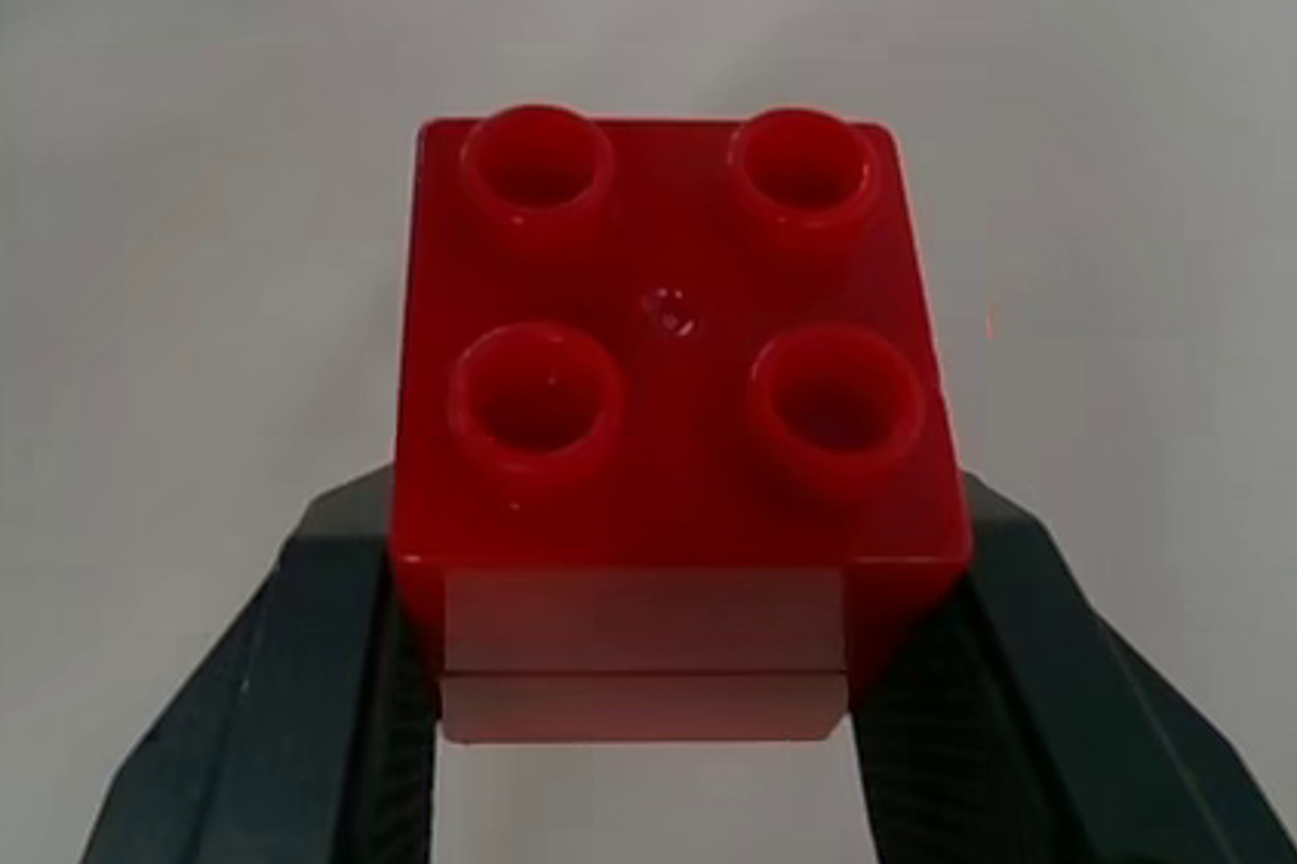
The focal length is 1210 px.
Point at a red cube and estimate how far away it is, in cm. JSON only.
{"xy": [677, 524], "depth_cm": 6.9}
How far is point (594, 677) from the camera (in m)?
0.081
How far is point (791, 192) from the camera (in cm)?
8.1
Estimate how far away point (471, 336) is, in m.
0.076
